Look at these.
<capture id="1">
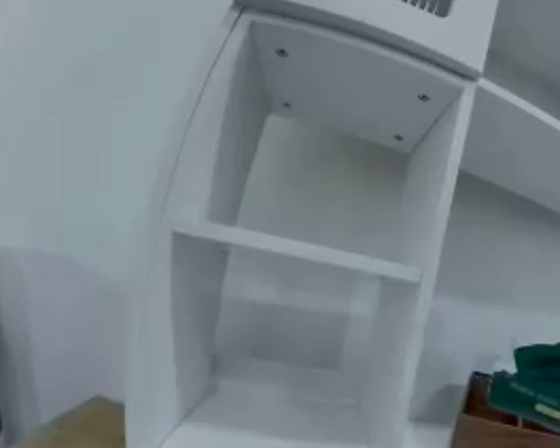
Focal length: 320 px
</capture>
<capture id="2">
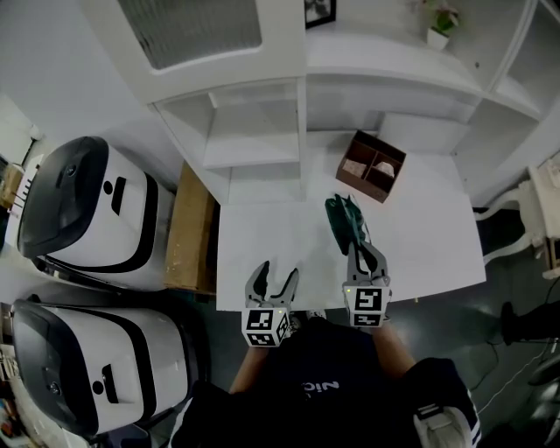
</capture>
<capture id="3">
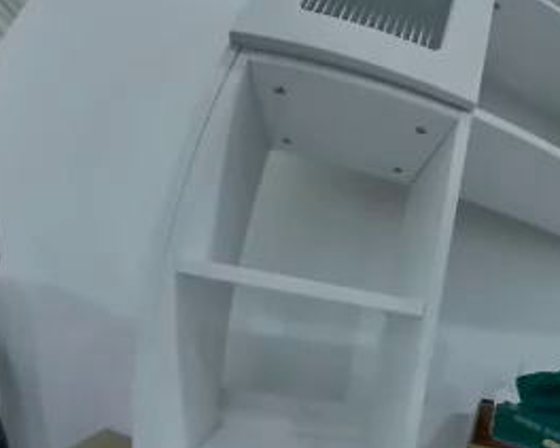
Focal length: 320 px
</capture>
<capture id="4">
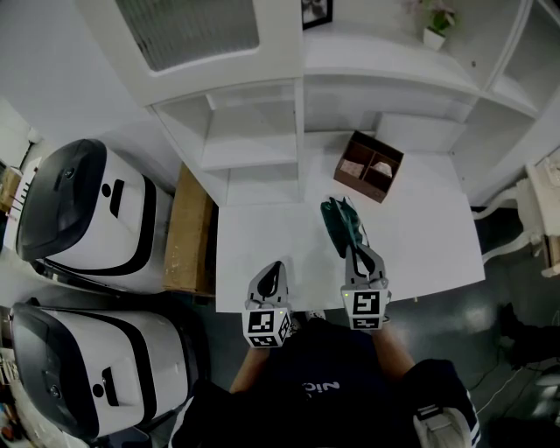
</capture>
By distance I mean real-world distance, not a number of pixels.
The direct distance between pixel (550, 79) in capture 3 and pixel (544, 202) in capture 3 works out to 31.7 cm.
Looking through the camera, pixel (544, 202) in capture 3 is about 45.0 cm away.
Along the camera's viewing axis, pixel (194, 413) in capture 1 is 42.5 cm out.
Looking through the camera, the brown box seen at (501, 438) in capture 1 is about 29.5 cm away.
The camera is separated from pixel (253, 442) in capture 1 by 36.0 cm.
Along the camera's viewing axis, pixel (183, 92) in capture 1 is 36.6 cm out.
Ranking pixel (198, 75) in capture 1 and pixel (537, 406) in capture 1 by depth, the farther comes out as pixel (198, 75) in capture 1.
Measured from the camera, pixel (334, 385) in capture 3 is 57.0 cm away.
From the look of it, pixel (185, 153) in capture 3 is 36.8 cm from the camera.
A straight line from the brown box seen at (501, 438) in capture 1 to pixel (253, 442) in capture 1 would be 34.2 cm long.
